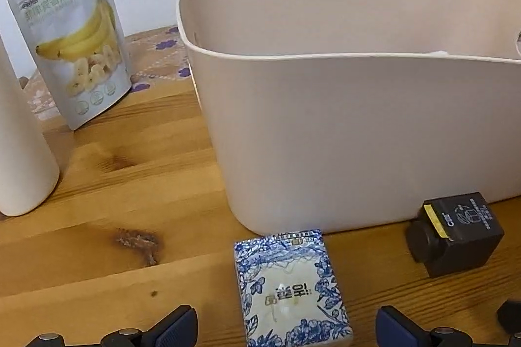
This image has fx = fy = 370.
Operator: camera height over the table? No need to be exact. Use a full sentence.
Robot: The lens's height over the table is 172 millimetres.
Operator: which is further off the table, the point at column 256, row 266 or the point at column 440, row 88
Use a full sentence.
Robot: Of the point at column 256, row 266 and the point at column 440, row 88, the point at column 440, row 88 is higher.
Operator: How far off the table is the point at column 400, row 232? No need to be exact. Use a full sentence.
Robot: Measured up from the table, the point at column 400, row 232 is at 0 millimetres.
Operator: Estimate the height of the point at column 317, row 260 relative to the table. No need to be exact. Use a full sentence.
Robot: Relative to the table, the height of the point at column 317, row 260 is 22 millimetres.
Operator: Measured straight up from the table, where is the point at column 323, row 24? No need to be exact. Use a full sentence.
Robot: Relative to the table, the height of the point at column 323, row 24 is 59 millimetres.
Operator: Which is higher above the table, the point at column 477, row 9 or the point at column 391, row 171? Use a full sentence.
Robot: The one that's higher is the point at column 477, row 9.
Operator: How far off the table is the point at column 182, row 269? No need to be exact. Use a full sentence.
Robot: The point at column 182, row 269 is 0 millimetres above the table.
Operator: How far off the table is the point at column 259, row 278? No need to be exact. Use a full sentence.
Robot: The point at column 259, row 278 is 22 millimetres above the table.
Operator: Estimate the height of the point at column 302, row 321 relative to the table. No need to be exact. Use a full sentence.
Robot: Measured up from the table, the point at column 302, row 321 is at 23 millimetres.
